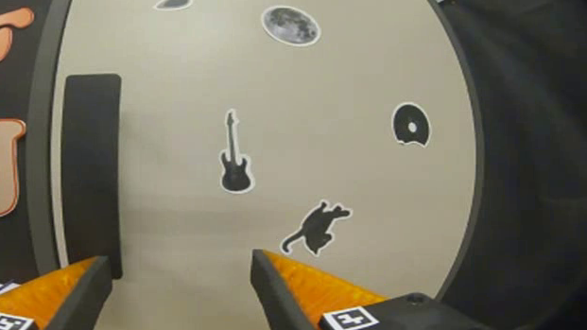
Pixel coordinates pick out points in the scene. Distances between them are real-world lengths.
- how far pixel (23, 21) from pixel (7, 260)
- 81.7 centimeters
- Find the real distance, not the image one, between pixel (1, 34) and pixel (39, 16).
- 13.2 centimeters
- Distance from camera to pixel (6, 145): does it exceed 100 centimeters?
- nope
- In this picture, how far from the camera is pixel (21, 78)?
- 55.1 centimeters
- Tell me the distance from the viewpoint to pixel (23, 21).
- 52.9 centimeters
